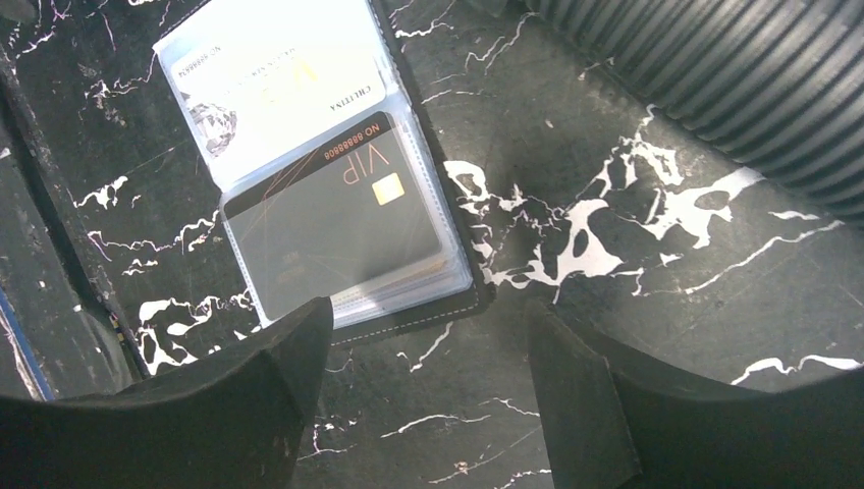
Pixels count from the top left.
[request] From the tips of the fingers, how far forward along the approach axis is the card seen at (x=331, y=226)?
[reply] Around 3.5 centimetres to go.
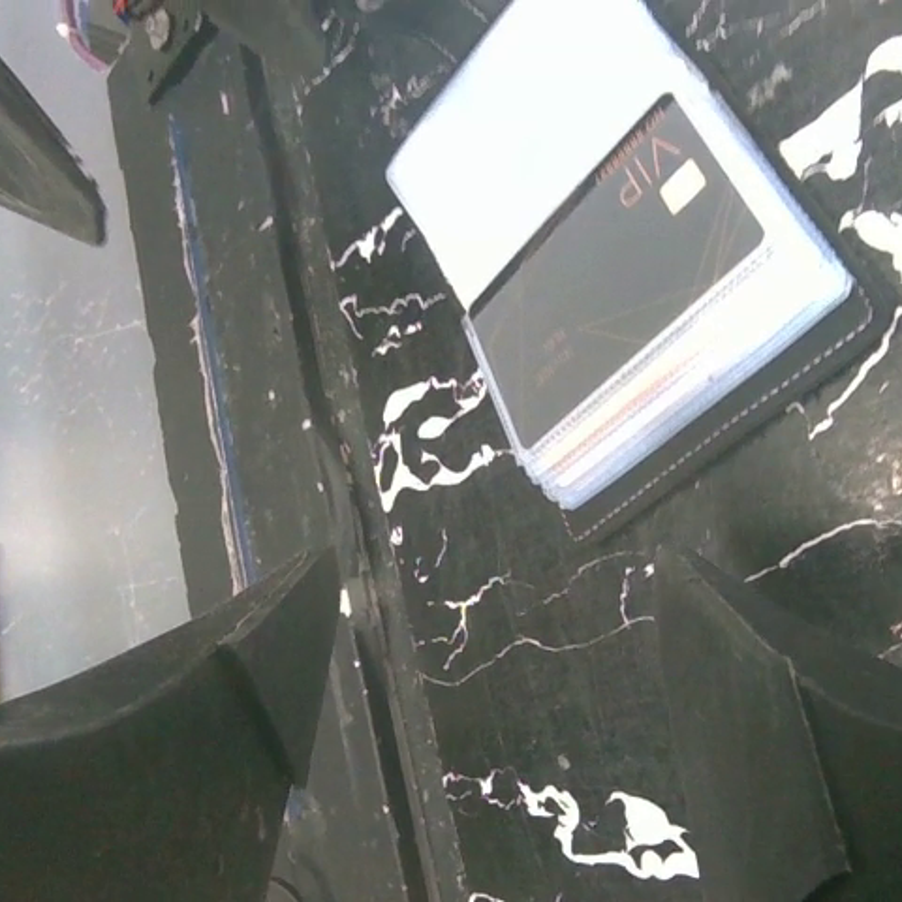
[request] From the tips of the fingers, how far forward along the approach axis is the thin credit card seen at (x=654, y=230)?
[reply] Around 9.1 centimetres to go.
